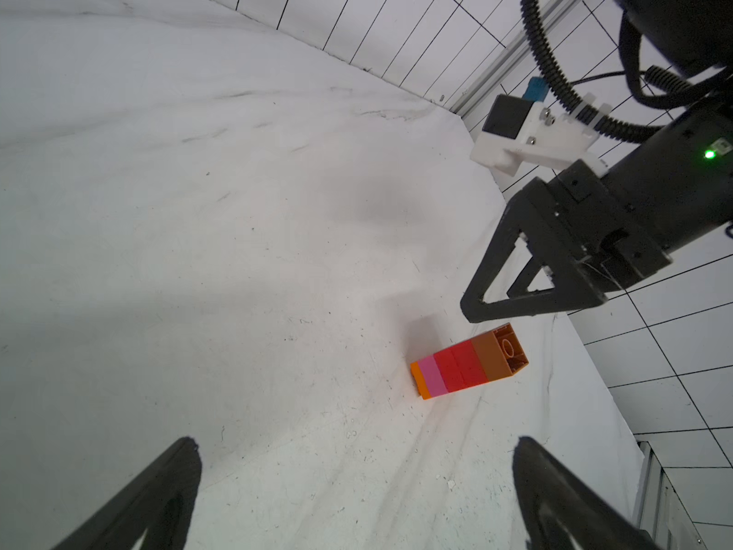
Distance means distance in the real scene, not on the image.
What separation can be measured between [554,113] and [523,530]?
33.1 centimetres

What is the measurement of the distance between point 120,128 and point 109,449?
19.2 cm

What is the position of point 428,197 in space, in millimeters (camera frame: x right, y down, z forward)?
(88, -103, 447)

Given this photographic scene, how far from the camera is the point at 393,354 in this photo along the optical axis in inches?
10.98

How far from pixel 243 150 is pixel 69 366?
0.640 feet

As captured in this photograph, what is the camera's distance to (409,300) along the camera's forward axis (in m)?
0.325

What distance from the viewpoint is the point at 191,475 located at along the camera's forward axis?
9.0 cm

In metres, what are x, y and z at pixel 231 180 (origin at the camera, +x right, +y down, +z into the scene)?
(-0.111, -0.073, 0.249)

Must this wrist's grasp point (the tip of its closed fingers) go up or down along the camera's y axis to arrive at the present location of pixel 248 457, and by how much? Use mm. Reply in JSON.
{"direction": "down", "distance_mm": 48}

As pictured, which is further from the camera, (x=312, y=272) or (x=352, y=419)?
(x=312, y=272)

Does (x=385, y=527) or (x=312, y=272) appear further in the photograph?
(x=312, y=272)

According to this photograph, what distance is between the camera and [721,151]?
150mm

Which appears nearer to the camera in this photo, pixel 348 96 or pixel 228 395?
pixel 228 395

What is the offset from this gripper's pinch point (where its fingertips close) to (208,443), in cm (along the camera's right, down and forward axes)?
(-8.4, 3.6, 7.1)

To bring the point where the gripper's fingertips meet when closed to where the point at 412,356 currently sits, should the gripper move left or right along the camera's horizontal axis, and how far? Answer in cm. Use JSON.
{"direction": "right", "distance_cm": 4.7}

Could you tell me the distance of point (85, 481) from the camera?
0.133 m

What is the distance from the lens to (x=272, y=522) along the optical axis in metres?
0.170

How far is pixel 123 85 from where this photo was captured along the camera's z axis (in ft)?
0.734

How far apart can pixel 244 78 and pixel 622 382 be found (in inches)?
29.01

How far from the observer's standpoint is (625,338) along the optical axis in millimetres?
566

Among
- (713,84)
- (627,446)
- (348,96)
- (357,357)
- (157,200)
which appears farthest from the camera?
(627,446)

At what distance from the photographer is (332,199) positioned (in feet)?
1.038

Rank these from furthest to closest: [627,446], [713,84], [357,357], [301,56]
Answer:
1. [627,446]
2. [301,56]
3. [357,357]
4. [713,84]

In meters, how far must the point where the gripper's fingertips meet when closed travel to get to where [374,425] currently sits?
0.153

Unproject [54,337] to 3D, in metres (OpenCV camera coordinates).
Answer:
(-0.153, 0.028, 0.145)

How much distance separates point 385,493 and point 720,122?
0.884ft

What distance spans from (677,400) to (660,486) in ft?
0.426
